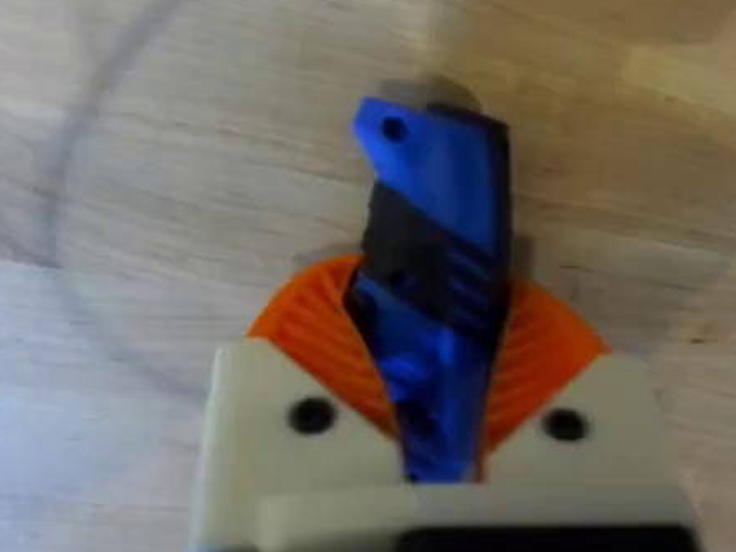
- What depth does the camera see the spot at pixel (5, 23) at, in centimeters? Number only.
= 17.8
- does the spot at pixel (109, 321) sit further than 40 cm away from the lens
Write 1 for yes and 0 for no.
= 0
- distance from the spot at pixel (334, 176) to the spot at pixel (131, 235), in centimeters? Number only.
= 6.7
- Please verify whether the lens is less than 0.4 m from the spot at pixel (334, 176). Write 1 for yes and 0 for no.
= 1
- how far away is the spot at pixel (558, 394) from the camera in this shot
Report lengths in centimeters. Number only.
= 14.4
